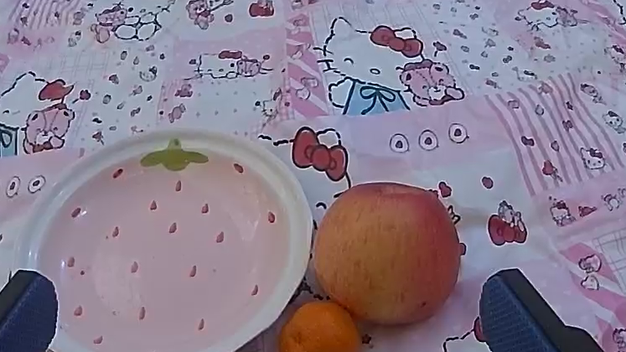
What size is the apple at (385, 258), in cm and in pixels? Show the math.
Real size ≈ 7.6 cm
Endpoints: (374, 326), (399, 184)
Apparent size = sqrt((399 - 374)^2 + (326 - 184)^2) = 144 px
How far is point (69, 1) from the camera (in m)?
0.60
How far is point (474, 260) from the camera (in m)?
0.29
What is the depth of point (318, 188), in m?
0.35
